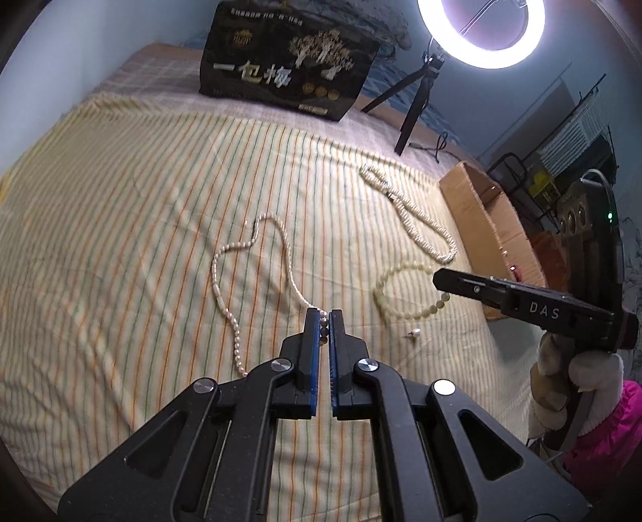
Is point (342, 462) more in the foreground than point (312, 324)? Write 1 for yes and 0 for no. 0
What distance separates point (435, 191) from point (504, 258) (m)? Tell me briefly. Straight line: 0.171 metres.
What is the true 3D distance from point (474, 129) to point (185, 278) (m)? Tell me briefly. roughly 2.320 metres
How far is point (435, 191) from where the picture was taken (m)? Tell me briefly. Somewhere near 0.380 metres.
